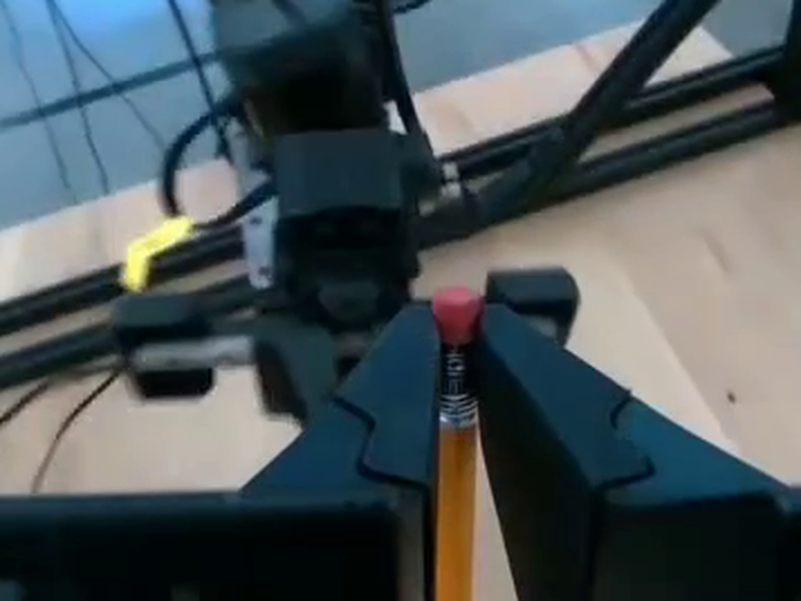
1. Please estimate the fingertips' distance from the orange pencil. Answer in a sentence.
From the end effector fingertips to the orange pencil it is 10 millimetres.
